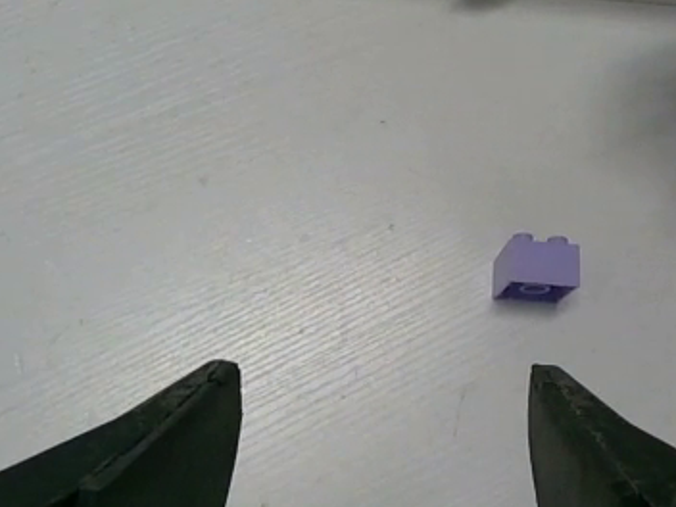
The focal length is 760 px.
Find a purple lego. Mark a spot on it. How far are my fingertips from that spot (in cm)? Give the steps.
Where the fingertips would meet: at (380, 380), depth ≈ 14.9 cm
Purple lego: at (534, 269), depth ≈ 32.6 cm
Ahead = object depth - fingertip depth = 32.6 - 14.9 = 17.7 cm
Right of the fingertips ≈ 6.0 cm
Down from the fingertips ≈ -2.8 cm
Straight-line distance = sqrt(ahead^2 + right^2 + down^2) = sqrt(17.7^2 + 6.0^2 + (-2.8)^2) = 18.9 cm
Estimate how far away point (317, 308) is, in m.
0.342
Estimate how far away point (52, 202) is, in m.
0.340
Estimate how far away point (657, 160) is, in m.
0.382
